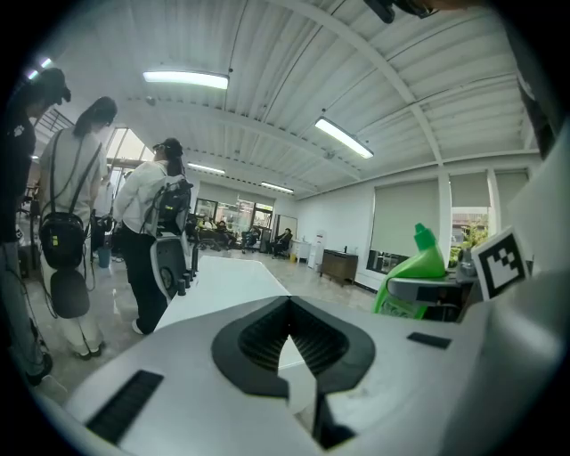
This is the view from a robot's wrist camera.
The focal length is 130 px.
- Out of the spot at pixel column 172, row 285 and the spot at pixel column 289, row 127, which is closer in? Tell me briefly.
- The spot at pixel column 172, row 285, it seems.
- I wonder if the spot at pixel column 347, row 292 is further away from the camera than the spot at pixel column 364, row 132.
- Yes.
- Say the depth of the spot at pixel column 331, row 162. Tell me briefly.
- Looks like 2.73 m.
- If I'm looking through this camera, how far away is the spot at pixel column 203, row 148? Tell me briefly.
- It's roughly 3.12 m from the lens.
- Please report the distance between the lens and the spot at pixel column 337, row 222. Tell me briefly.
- It's roughly 3.94 m from the lens.
